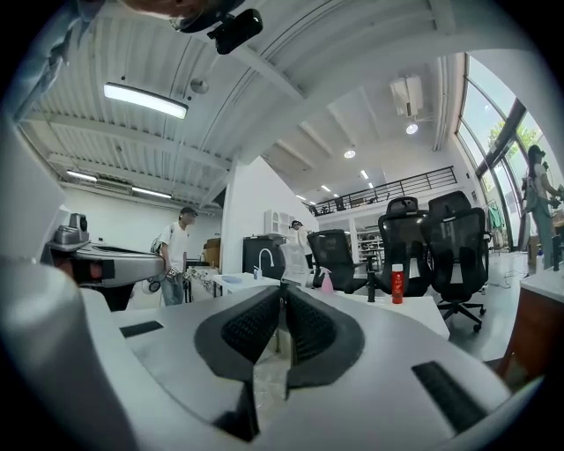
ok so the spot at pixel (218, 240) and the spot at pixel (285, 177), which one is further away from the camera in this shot the spot at pixel (285, 177)
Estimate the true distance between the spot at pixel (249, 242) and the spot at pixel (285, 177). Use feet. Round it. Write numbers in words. twenty-two feet
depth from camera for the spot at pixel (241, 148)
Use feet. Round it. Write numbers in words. seven feet
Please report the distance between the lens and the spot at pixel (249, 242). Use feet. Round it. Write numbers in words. seven feet
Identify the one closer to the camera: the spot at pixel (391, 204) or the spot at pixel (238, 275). the spot at pixel (391, 204)
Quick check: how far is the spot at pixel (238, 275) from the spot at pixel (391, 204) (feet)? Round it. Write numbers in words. six feet
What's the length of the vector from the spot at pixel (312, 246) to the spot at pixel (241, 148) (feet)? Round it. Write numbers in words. seven feet
